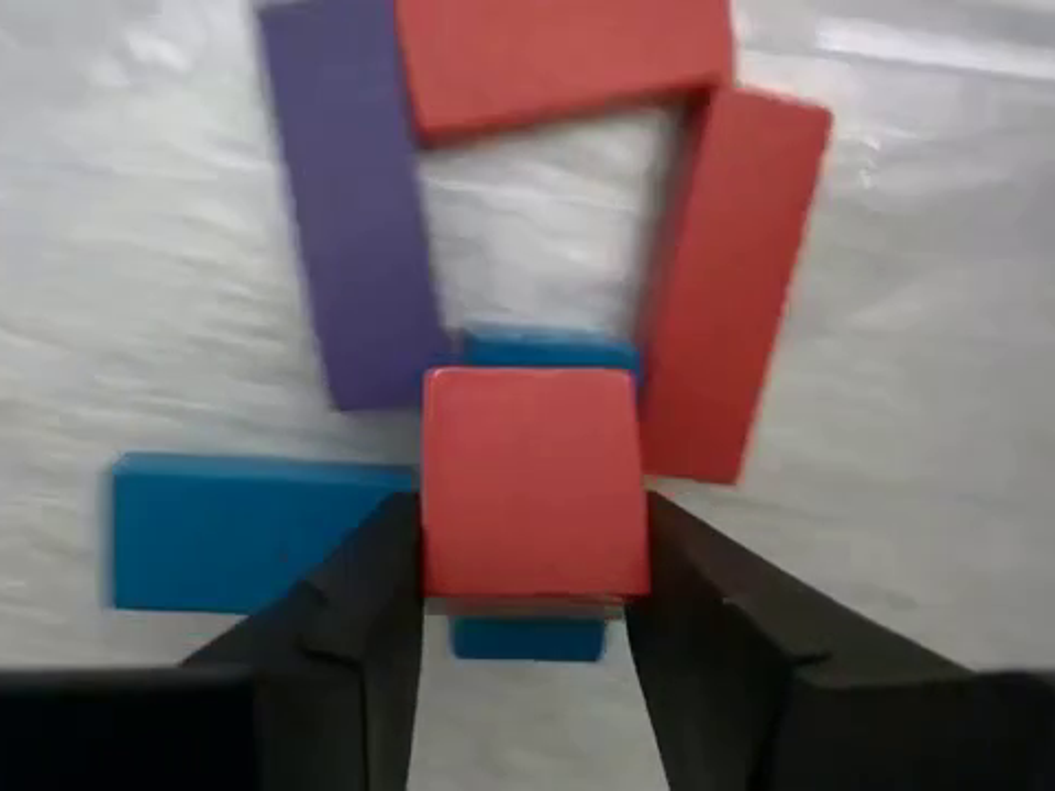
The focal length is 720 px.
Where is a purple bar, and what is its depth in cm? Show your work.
Location: (346, 209)
Edge pixels: (292, 209), (418, 190)
Size in the image = sqrt((418 - 292)**2 + (209 - 190)**2) = 127 px
Actual size ~ 2.3 cm
Distance from the camera = focal length * actual size / size in the image = 720 * 2.3 / 127 = 13.0 cm
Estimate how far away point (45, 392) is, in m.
0.149
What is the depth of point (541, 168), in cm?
14.7
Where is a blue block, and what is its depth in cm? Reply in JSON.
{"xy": [256, 528], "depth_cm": 14.1}
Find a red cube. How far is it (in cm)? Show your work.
Location: (535, 504)
Edge pixels: (535, 370), (535, 598)
Size in the image = 598 - 370 = 228 px
Actual size ~ 2.9 cm
Distance from the camera = focal length * actual size / size in the image = 720 * 2.9 / 228 = 9.2 cm
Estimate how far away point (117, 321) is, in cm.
14.7
